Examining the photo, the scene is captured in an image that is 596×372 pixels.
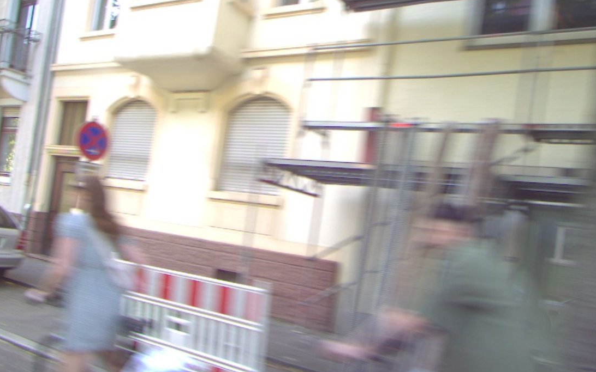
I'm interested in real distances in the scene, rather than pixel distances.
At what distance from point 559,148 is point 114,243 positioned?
5.72 metres

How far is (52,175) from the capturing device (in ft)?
45.1

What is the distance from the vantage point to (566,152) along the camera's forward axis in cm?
674

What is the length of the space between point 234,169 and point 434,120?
13.2ft

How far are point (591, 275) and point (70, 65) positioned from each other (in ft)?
41.3

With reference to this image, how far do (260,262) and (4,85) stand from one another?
29.0ft

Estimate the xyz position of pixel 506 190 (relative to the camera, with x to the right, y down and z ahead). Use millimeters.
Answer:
(2240, 48, 5643)

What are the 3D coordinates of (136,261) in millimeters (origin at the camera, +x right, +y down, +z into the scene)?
(-1005, 459, 3424)

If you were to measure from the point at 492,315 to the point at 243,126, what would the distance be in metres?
8.45

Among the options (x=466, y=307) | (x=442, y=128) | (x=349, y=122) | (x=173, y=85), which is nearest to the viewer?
(x=466, y=307)

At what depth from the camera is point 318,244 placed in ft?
28.5

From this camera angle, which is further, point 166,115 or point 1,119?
point 1,119

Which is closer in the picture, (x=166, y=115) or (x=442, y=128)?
(x=442, y=128)

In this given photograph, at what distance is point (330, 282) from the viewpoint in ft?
27.4

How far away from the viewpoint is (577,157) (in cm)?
667

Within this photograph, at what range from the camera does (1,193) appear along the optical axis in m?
14.6

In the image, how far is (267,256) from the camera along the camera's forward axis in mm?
9160

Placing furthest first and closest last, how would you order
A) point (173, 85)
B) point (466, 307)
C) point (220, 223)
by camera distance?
1. point (173, 85)
2. point (220, 223)
3. point (466, 307)

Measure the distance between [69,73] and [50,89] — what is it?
29.0 inches

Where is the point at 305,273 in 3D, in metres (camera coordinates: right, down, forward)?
(0.13, 1.36, 8.67)

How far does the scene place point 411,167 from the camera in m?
5.90

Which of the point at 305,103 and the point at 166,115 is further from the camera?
the point at 166,115

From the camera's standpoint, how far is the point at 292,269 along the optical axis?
8820 mm
